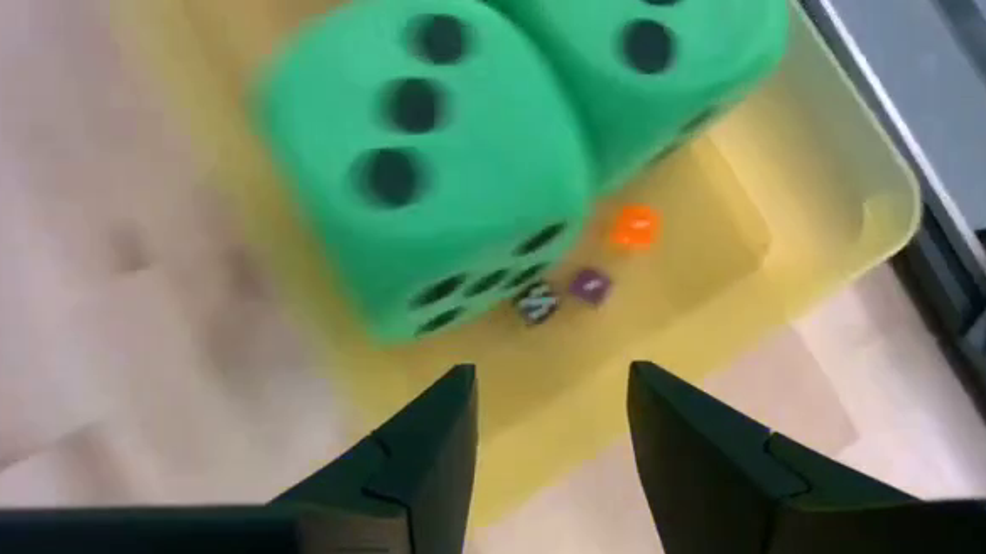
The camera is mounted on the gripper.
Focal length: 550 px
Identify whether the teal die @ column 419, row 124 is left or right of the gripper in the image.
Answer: My answer: left.
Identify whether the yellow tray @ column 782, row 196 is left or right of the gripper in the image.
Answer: My answer: right.
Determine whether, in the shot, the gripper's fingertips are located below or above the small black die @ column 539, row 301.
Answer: In the shot, the gripper's fingertips are below the small black die @ column 539, row 301.
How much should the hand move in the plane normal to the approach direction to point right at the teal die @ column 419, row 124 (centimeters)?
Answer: Shift 3.4 centimeters left and 4.9 centimeters up.
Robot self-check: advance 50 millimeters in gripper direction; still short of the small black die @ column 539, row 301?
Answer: Yes
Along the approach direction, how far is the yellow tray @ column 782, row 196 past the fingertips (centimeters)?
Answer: 14.5 centimeters more.
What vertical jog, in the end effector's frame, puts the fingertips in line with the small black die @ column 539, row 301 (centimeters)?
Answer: It's 2.3 centimeters down.
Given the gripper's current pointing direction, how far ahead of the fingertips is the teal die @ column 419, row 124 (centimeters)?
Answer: About 5.2 centimeters along the axis.
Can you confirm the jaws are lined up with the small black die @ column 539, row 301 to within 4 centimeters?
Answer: Yes
